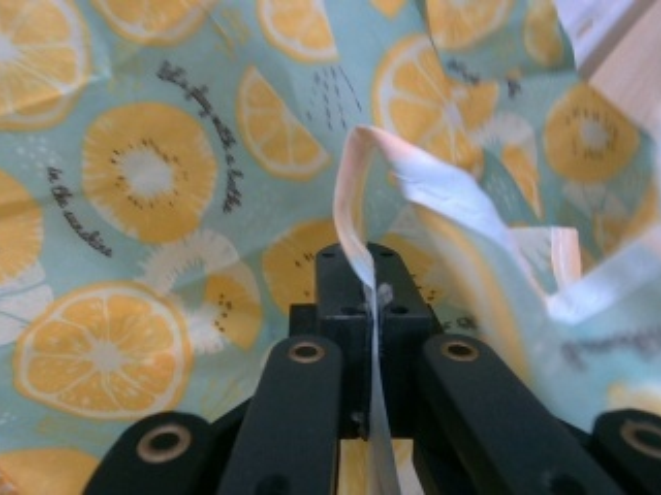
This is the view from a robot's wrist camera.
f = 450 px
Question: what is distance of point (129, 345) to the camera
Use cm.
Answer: Approximately 16.8 cm.

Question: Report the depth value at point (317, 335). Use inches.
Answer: Approximately 3.2 in.

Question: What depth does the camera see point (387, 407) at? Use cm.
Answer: Approximately 8.3 cm.

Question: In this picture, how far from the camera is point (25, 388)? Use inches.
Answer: Approximately 5.9 in.

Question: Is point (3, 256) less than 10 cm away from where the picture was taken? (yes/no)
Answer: No.

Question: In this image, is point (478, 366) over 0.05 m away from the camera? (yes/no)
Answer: Yes.

